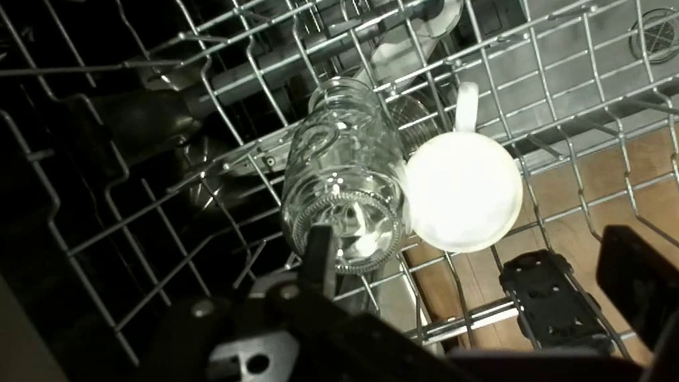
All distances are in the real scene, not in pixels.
Straight-line distance, point (330, 182) to point (665, 15): thirty-one centimetres.
The vector from point (165, 128) to point (375, 348) has a length of thirty-four centimetres.
From the lens, point (33, 332) is about seventeen centimetres away.
Point (665, 15) is at a depth of thirty-seven centimetres.
Measured from the camera, point (430, 116) is forty centimetres away.
The estimated depth of point (530, 161) from the camera is forty-one centimetres.
Along the camera's viewing axis, point (165, 128) is thirty-nine centimetres out.
